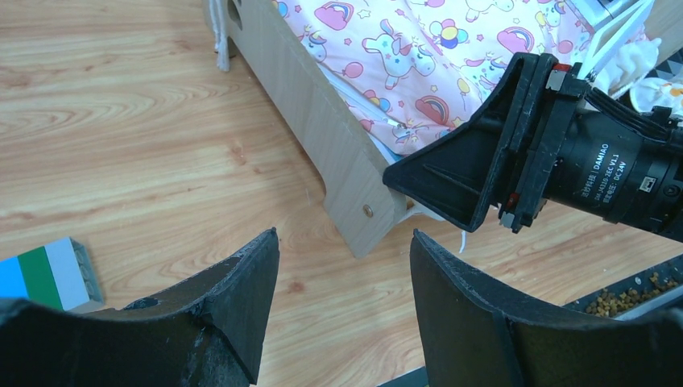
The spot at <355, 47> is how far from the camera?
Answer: ~30.5 cm
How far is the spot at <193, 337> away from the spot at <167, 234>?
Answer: ~33.2 cm
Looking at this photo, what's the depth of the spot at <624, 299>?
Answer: ~46.0 cm
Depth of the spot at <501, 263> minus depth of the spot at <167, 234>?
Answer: ~6.6 cm
